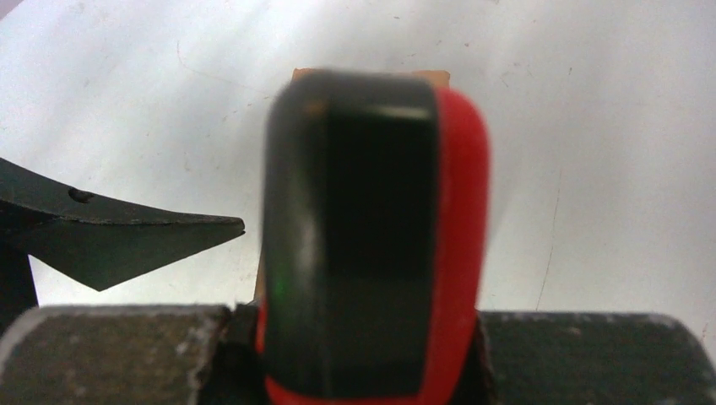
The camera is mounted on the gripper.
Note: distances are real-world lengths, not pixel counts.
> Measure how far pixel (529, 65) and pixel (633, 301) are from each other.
0.236 m.
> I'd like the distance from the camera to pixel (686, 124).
0.329 m.
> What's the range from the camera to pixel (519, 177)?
0.321 m.
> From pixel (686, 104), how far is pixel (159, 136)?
0.509 m.
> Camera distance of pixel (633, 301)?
0.277 m.
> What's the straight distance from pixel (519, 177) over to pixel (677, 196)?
0.130 m.
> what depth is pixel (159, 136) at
0.363 m.
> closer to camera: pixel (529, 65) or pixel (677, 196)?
Pixel (677, 196).
